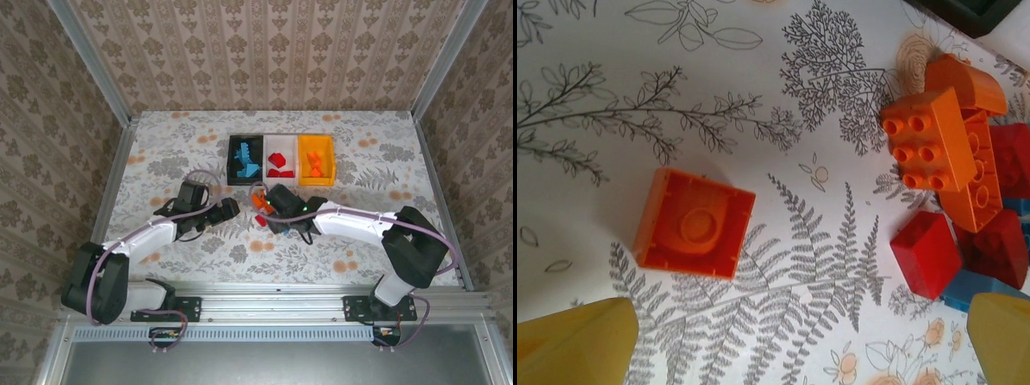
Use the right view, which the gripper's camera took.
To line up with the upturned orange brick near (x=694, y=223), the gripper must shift left.
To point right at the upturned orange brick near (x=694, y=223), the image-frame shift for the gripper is up.
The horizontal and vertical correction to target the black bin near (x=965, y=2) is 77 mm to the right and 82 mm up.
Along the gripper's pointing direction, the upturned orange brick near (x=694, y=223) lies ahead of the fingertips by 26 mm.
